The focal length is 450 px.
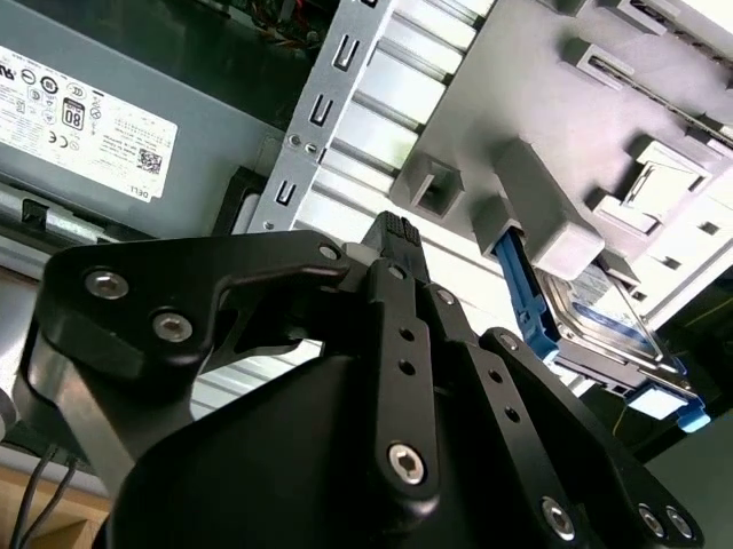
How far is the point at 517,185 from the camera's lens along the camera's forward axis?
0.30m

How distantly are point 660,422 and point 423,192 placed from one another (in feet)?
6.12

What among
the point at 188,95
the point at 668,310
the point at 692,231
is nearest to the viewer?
the point at 188,95

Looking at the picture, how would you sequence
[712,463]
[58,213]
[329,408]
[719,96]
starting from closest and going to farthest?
[329,408]
[58,213]
[719,96]
[712,463]

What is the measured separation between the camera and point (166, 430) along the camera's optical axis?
0.220ft

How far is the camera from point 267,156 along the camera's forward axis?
19.4 centimetres

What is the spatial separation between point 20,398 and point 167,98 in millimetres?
141

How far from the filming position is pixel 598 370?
257 mm

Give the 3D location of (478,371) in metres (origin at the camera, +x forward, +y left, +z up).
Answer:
(0.094, -0.023, -0.021)

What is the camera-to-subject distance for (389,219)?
16.0cm

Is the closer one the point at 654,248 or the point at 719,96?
the point at 719,96

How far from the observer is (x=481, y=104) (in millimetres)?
324

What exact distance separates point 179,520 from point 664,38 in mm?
370

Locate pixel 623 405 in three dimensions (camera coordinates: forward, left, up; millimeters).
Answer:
(1619, -932, -481)

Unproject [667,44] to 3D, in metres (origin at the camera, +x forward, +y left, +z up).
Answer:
(0.293, -0.197, 0.149)

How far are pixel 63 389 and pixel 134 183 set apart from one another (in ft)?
0.51

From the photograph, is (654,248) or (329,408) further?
(654,248)

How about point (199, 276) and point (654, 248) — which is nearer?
point (199, 276)

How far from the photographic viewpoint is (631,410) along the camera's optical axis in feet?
5.37

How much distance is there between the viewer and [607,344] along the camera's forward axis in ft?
0.85

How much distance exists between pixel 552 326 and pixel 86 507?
3.421 ft

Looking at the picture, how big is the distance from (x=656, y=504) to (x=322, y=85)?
0.15m

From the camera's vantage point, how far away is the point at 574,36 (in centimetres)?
29.5
